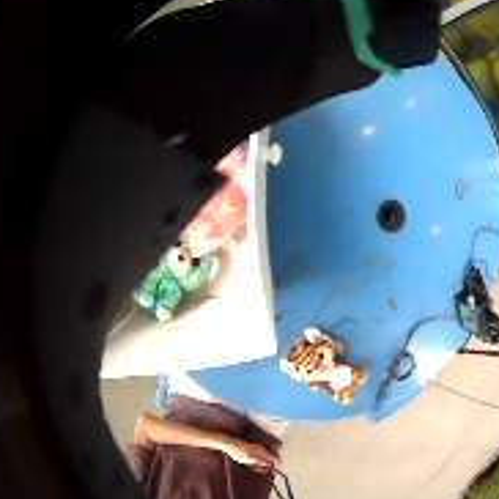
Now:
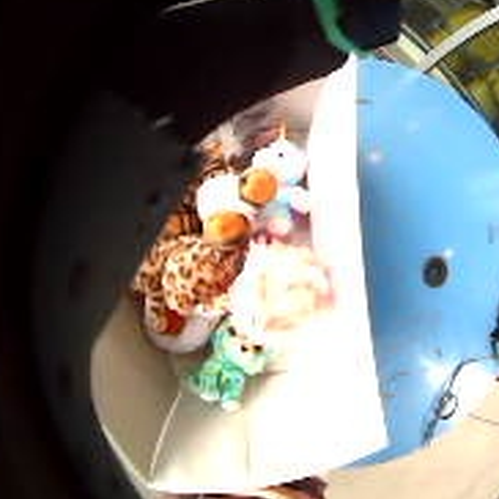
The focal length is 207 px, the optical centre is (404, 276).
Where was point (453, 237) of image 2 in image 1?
[416, 185]
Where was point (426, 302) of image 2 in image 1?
[380, 248]
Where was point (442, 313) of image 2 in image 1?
[399, 263]
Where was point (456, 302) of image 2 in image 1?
[415, 255]
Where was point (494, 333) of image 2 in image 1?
[458, 294]
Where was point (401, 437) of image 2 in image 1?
hidden
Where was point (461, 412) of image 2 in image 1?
[419, 375]
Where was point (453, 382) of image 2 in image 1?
[409, 340]
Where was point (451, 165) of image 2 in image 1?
[419, 116]
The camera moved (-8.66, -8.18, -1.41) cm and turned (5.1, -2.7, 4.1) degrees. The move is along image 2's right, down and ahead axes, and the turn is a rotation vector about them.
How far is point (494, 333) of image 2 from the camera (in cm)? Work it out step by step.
Same point in image 1: (458, 294)
Lens distortion: too large to triangulate
Estimated depth ≈ 62.9 cm
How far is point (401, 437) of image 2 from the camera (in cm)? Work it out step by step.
Same point in image 1: hidden, so can't triangulate
Estimated depth ≈ 46.5 cm
